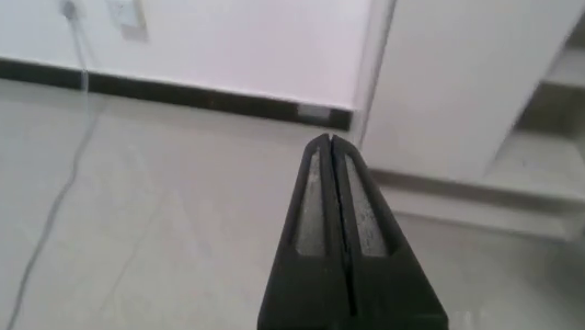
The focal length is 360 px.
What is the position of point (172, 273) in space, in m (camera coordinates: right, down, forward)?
(-0.211, 0.191, 0.628)

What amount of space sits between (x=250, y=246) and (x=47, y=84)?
698 millimetres

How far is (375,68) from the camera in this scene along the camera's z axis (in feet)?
1.619

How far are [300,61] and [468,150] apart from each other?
1.266ft

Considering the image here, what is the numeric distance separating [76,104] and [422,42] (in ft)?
2.693

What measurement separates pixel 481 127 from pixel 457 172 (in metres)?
0.102

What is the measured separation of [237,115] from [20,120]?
1.689 ft

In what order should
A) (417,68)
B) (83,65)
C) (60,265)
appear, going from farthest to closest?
1. (83,65)
2. (60,265)
3. (417,68)

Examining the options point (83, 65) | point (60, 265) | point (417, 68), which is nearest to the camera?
point (417, 68)

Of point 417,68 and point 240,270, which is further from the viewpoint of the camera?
point 240,270

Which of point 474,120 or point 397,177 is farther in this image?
point 397,177

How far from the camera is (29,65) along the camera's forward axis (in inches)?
34.60

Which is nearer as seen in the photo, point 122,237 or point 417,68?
point 417,68

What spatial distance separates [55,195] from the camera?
28.47 inches

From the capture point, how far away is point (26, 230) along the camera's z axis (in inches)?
26.42

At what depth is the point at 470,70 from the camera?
0.476 metres

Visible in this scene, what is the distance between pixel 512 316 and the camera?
1.975ft

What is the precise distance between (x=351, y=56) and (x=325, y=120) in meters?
0.167

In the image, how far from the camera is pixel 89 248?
2.145 feet

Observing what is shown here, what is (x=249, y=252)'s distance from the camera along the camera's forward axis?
65.7cm

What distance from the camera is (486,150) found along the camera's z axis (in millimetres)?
568

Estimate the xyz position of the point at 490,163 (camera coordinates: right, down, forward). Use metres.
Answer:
(0.367, -0.002, 0.646)

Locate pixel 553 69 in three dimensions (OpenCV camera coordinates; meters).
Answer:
(0.412, -0.150, 0.542)
